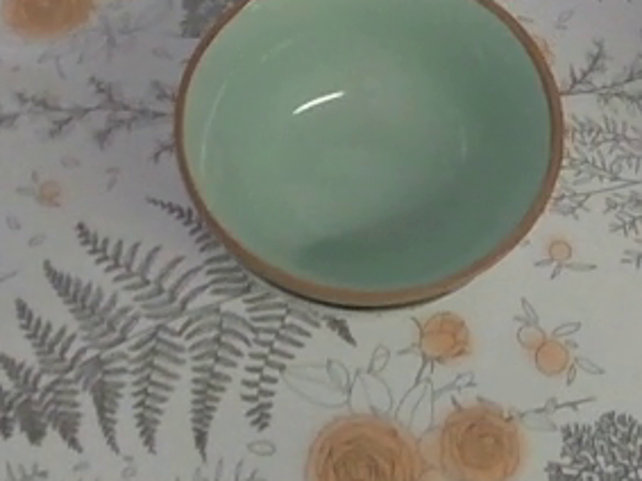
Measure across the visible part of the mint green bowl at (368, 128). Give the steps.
True size ≈ 12.0 cm
Edges: (215, 235), (523, 29)
Size in the image = √((523 − 215)² + (235 − 29)²) = 371 px
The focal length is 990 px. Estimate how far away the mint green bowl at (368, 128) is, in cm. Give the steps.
Distance from the camera = focal length × true size / size in the image = 990 × 12.0 / 371 = 32.0 cm
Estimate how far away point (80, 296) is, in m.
0.368
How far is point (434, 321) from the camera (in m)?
0.360
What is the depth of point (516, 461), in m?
0.334
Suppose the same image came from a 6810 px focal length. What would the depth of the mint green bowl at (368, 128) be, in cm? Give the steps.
Distance from the camera = focal length × true size / size in the image = 6810 × 12.0 / 371 = 220.3 cm
